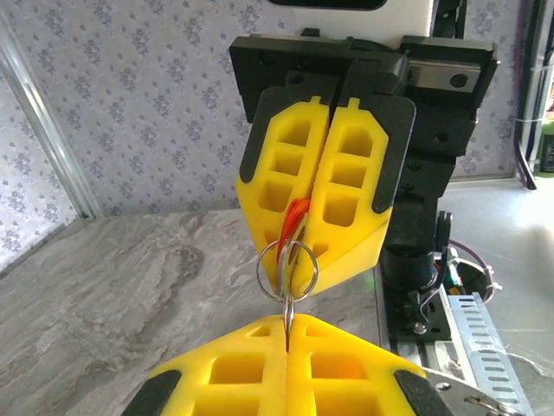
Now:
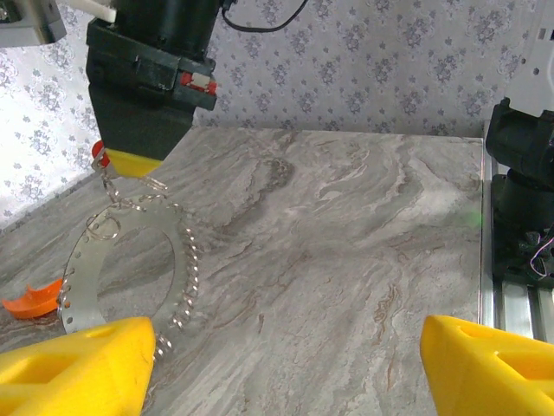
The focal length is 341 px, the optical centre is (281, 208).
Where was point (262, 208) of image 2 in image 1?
[175, 305]
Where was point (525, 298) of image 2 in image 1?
[416, 356]
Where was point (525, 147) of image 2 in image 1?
moved
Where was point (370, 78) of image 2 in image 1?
hidden
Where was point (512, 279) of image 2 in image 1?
[404, 340]
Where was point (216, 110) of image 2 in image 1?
[119, 198]
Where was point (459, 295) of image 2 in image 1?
hidden
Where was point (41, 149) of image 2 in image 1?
out of view
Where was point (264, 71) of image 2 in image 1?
[163, 158]
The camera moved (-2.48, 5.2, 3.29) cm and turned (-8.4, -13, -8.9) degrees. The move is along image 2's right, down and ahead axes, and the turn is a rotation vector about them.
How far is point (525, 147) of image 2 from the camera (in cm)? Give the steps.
Same point in image 1: it moved, so can't triangulate
Estimated depth ≈ 32.2 cm
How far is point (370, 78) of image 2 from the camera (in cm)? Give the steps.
Same point in image 1: hidden, so can't triangulate
Estimated depth ≈ 69.5 cm
